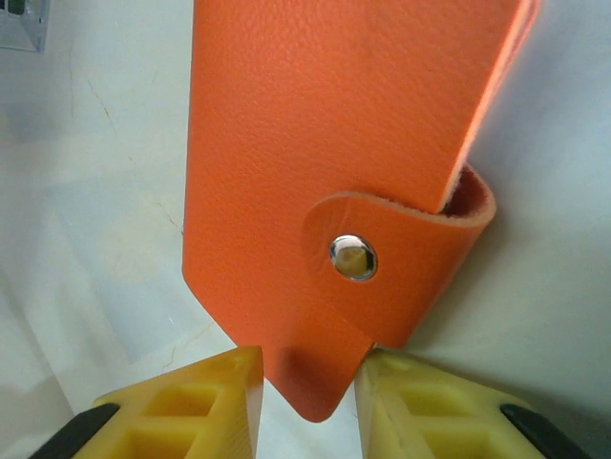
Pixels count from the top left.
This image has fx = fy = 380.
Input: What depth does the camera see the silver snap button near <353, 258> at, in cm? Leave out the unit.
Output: 6.9
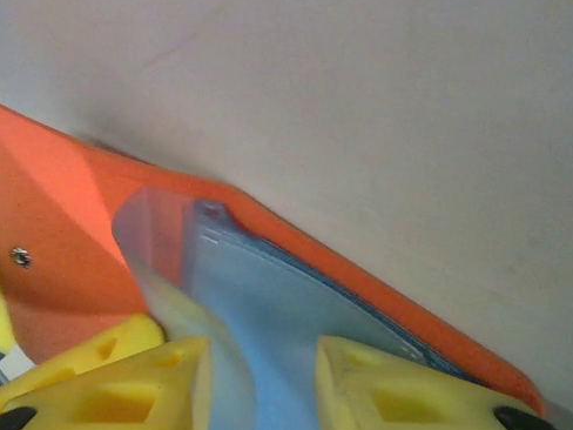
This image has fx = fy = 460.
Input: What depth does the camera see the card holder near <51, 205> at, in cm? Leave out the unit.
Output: 12.6
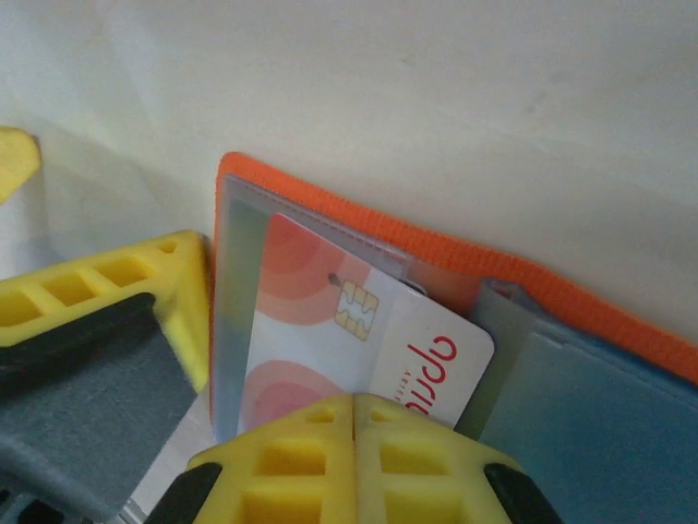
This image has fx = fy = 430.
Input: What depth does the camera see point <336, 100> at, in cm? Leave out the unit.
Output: 8.6
